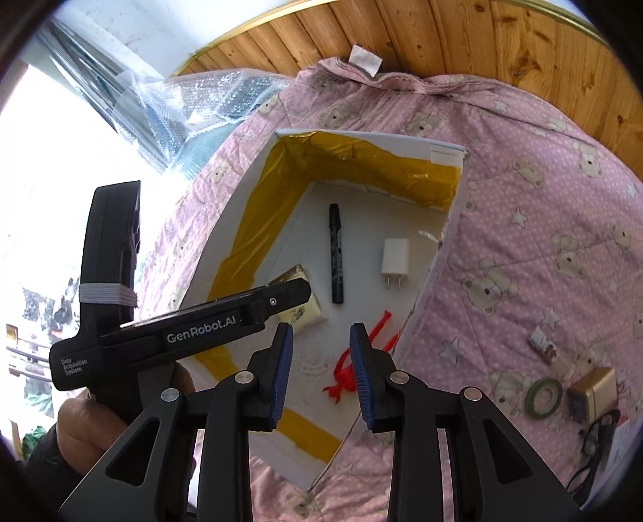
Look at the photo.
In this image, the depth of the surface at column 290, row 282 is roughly 17.4 cm.
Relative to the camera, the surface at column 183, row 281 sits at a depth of 45.7 cm.
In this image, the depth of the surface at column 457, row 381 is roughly 21.2 cm.
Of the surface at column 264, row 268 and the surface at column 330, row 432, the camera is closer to the surface at column 330, row 432.
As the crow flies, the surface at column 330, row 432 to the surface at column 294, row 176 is 33.5 cm.
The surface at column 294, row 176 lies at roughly 33.3 cm from the camera.
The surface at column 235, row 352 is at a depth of 32.6 cm.
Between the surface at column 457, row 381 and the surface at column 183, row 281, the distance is 50.1 cm.
